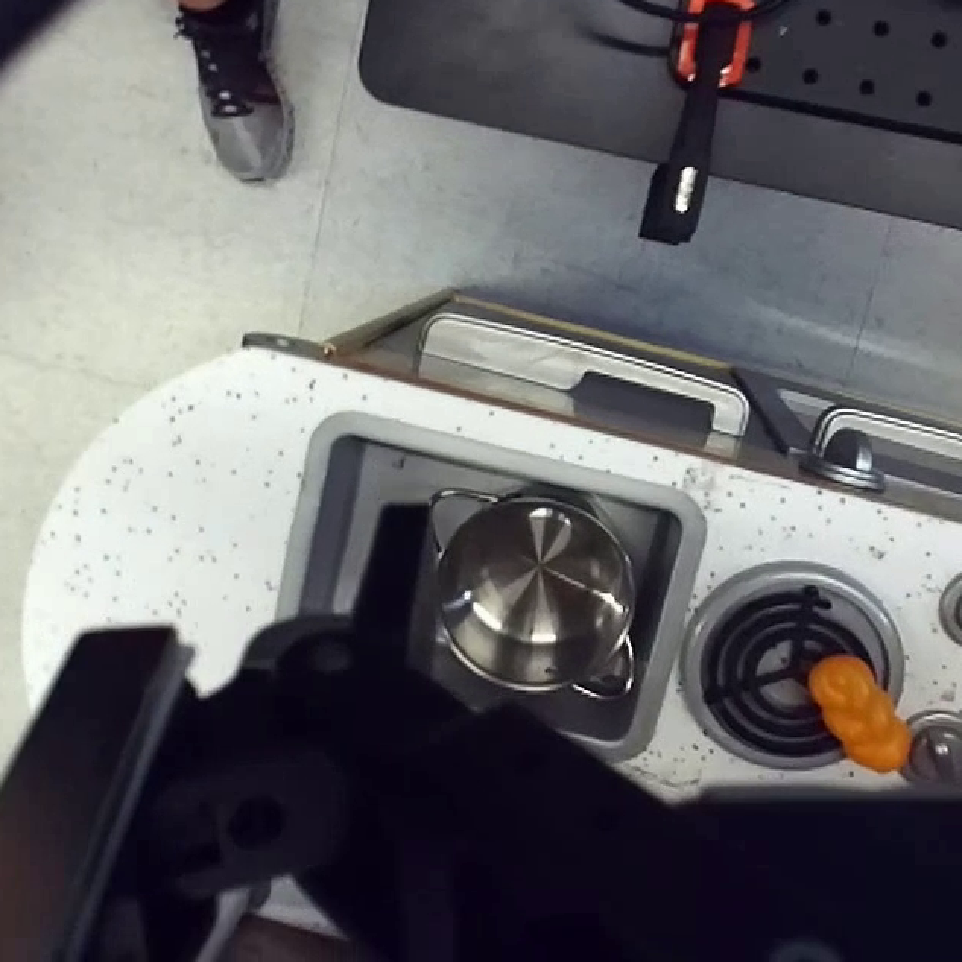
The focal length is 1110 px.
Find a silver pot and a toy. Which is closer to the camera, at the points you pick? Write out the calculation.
Silver pot: pixel (537, 596), depth: about 73.1 cm
Toy: pixel (860, 713), depth: about 65.7 cm
Depths: 65.7 < 73.1
Closer to the camera: toy
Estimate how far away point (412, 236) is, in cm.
129.3
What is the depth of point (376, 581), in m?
0.13
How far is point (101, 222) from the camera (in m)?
1.32
